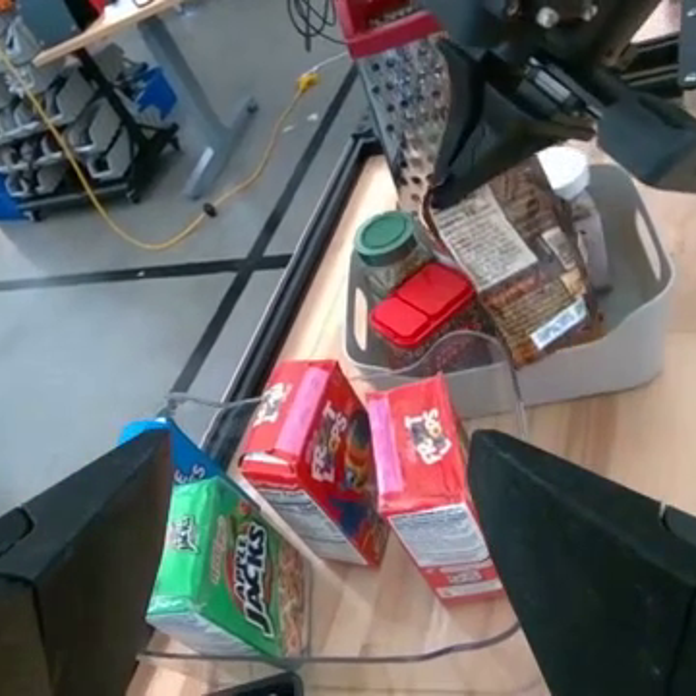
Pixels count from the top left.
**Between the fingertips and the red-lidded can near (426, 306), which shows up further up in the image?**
the red-lidded can near (426, 306)

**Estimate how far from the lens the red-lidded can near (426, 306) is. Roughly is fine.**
around 406 mm

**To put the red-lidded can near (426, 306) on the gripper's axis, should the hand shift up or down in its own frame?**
down

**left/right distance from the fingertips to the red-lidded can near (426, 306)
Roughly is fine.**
right by 91 mm

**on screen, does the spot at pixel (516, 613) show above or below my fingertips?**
below

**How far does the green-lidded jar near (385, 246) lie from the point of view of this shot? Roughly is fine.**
around 427 mm

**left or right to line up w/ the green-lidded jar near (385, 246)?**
right

